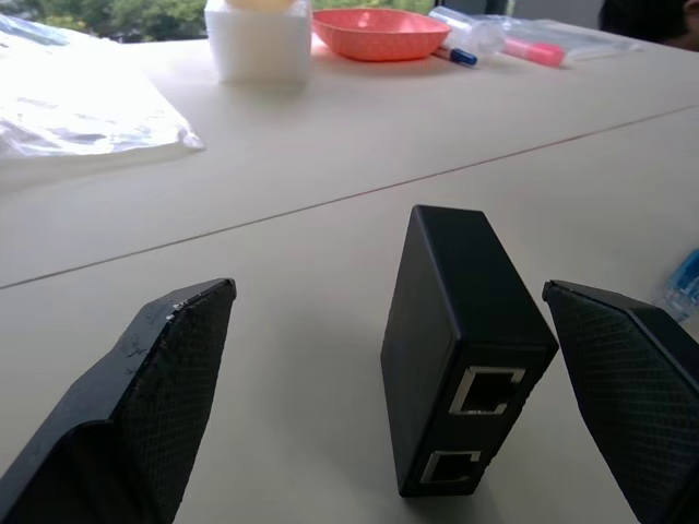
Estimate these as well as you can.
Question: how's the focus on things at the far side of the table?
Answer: they look a bit soft and blurry.

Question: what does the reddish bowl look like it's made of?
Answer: it looks like plastic.

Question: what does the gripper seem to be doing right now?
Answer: it looks like it's about to grab the black box with two ports, or has just let it go.

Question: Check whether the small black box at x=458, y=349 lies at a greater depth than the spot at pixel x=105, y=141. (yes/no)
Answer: No

